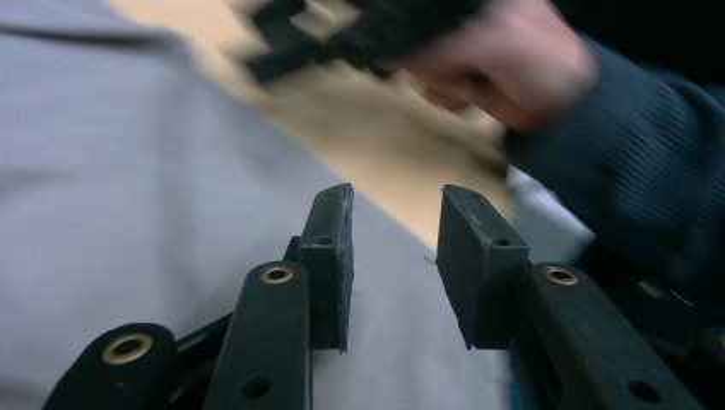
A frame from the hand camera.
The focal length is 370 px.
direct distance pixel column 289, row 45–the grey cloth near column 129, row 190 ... 105 mm
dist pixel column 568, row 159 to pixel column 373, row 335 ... 146 mm
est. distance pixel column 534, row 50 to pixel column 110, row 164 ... 216 mm
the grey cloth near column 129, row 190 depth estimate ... 178 mm
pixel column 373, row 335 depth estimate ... 171 mm
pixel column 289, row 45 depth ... 180 mm
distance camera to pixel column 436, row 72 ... 193 mm
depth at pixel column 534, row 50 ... 180 mm
